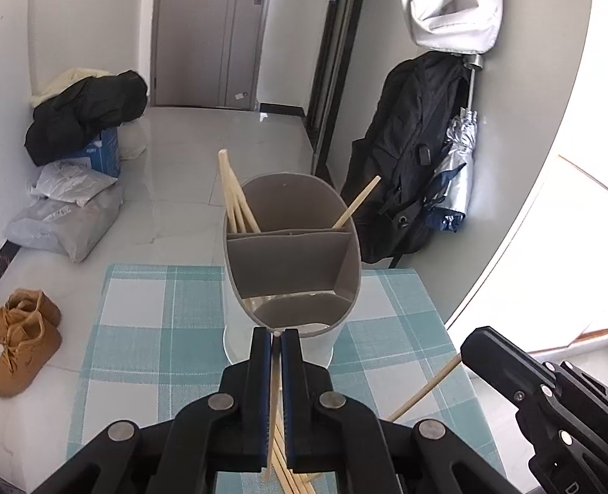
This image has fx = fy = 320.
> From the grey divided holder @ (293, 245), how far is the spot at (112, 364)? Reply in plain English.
The segment joining the grey divided holder @ (293, 245) and the spot at (112, 364) has a length of 22.2cm.
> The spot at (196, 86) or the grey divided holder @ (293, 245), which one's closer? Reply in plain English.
Of the grey divided holder @ (293, 245) and the spot at (196, 86), the one in front from the camera's view is the grey divided holder @ (293, 245).
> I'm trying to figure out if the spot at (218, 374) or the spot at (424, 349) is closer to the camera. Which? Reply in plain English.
Comparing the spot at (218, 374) with the spot at (424, 349), the nearer to the camera is the spot at (218, 374).
